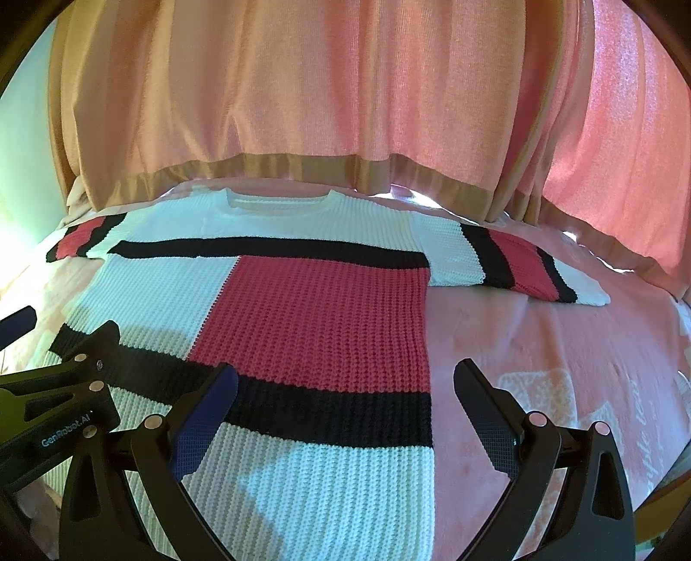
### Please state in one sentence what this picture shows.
The picture shows a knitted sweater in white, black and red laid out flat on pink fabric beneath hanging curtains, with a black gripper in the foreground.

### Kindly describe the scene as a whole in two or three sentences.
A long-sleeved knitted sweater with white, black and red blocks lies spread out on a pink, fabric-covered surface. Behind it hang pinkish curtains with a tan band along the hem, and light comes through from behind them. Two dark jaws of a gripper extend into the foreground, with another dark mechanical part at the left edge.

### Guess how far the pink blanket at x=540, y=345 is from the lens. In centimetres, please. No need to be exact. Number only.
26

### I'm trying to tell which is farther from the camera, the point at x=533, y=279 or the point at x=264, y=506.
point at x=533, y=279

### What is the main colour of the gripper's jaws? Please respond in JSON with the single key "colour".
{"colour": "black"}

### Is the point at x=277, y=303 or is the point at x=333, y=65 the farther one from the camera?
point at x=333, y=65

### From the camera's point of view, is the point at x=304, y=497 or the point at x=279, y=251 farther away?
point at x=279, y=251

